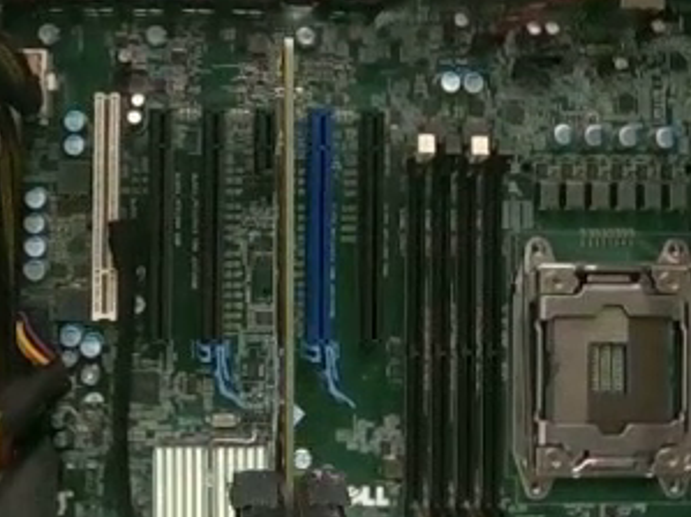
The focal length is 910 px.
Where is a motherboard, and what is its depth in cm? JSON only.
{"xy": [481, 255], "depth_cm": 35.7}
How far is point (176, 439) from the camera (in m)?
0.352
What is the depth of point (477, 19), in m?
0.361
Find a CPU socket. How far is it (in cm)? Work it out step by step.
Pixel: (604, 342)
Edges: (605, 265), (608, 475)
Size in pixels = sqrt((608 - 605)**2 + (475 - 265)**2) = 210 px
True size ~ 8.2 cm
Depth = focal length * true size / size in pixels = 910 * 8.2 / 210 = 35.5 cm
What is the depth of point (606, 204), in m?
0.358
